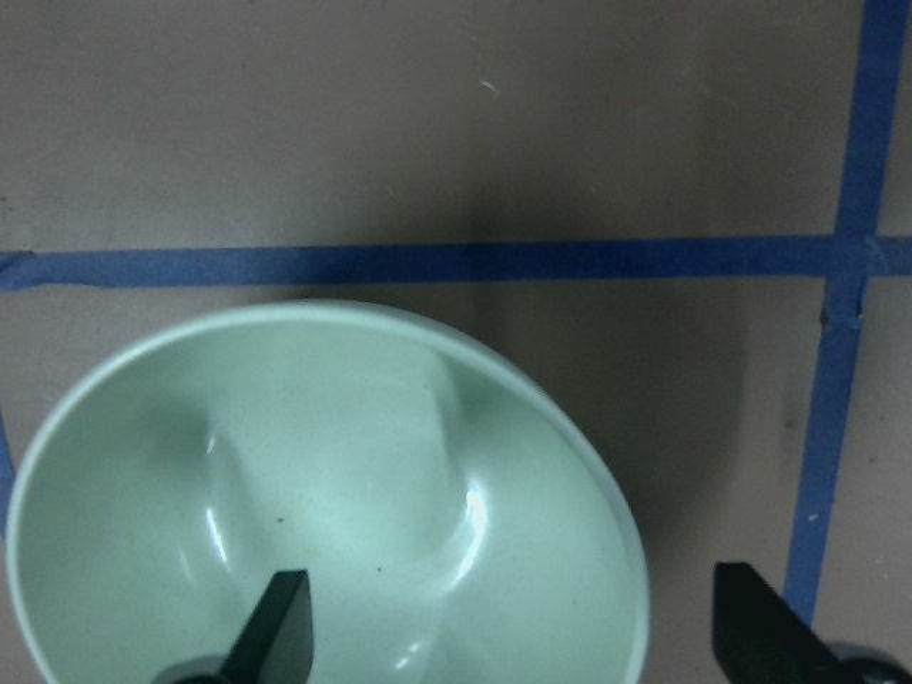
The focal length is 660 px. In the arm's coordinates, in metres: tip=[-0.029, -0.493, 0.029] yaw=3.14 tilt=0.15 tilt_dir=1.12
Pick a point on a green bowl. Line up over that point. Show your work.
Green bowl: at (349, 442)
Where the gripper would land: (507, 544)
Error right in the picture ≈ -0.043 m
Error up in the picture ≈ 0.025 m
Picture right, in the arm's axes = (cos(yaw), sin(yaw)) = (cos(3.14), sin(3.14)) = (-1.000, 0.002)
Picture up, in the arm's axes = (-sin(yaw), cos(yaw)) = (-0.002, -1.000)
Move = error right · picture right + error up · picture up = -0.043 · (-1.000, 0.002) + 0.025 · (-0.002, -1.000) = (0.043, -0.025) m
Goal = tip + move = (-0.029, -0.493) + (0.043, -0.025) = (0.014, -0.518) m
Length of the move = √(0.043² + (-0.025)²) = 0.050 m
Already lined up (within 0.02 m)? 0.050 ≥ 0.02, so no
